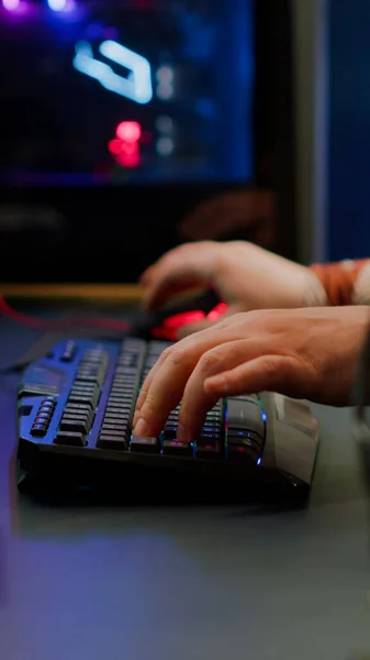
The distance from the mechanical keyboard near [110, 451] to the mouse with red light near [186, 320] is 31 centimetres.
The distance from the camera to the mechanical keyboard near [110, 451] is 83 centimetres.
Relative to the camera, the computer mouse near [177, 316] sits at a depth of 117 centimetres.
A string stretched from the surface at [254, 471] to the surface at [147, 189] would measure 70 centimetres.
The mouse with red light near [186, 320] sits 112 centimetres from the camera.
